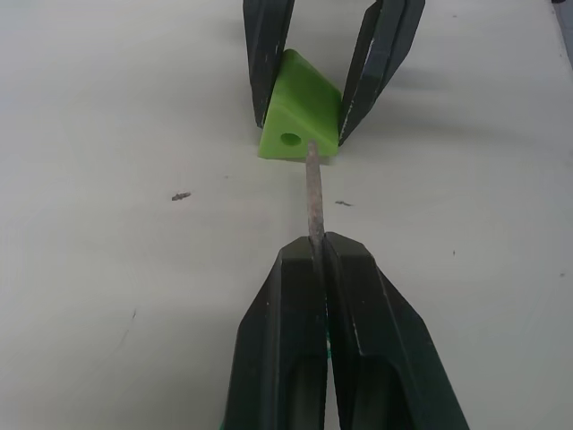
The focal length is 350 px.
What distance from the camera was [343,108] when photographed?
5.45 inches

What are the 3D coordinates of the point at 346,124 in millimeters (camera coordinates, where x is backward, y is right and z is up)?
(-138, 23, 35)

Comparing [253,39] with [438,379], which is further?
[253,39]

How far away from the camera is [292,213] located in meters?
0.142

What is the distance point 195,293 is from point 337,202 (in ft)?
0.214

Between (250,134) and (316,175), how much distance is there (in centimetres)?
4.5

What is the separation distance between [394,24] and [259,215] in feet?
0.269

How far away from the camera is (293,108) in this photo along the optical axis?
12.9 centimetres

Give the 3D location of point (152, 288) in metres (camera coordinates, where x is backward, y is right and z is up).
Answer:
(-0.126, -0.048, -0.027)

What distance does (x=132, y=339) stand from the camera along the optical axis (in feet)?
0.387

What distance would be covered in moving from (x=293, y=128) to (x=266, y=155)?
0.87 inches

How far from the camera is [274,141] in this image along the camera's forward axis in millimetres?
144

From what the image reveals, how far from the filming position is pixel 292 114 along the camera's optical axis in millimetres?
129

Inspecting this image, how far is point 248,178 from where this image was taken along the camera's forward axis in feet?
0.491

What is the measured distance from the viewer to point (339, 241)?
86mm

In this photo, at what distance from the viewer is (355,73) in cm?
12.8

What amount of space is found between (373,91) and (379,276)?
8.3cm

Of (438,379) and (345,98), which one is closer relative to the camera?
(438,379)

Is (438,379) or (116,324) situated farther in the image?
(116,324)

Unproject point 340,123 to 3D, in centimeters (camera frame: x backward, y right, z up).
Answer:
(-14.0, 2.1, 3.6)

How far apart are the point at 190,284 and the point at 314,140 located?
71mm
